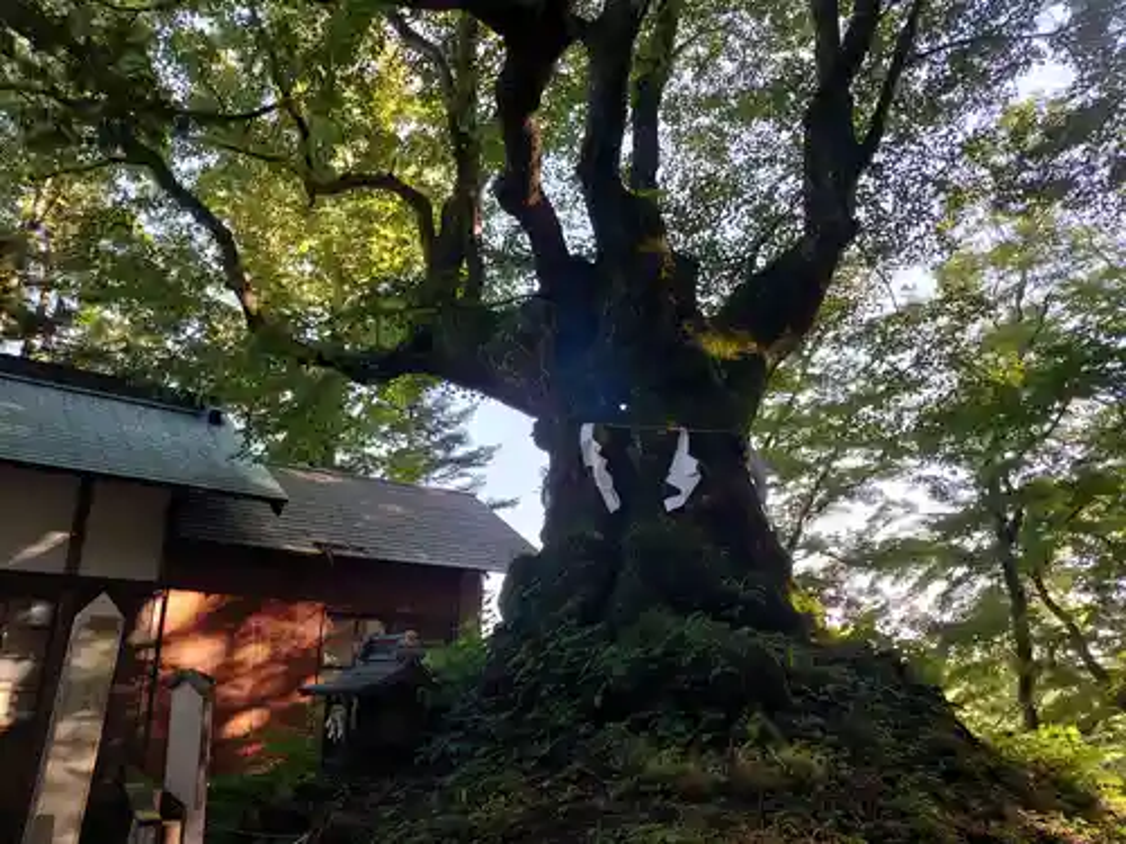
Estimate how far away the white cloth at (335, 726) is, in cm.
656.2
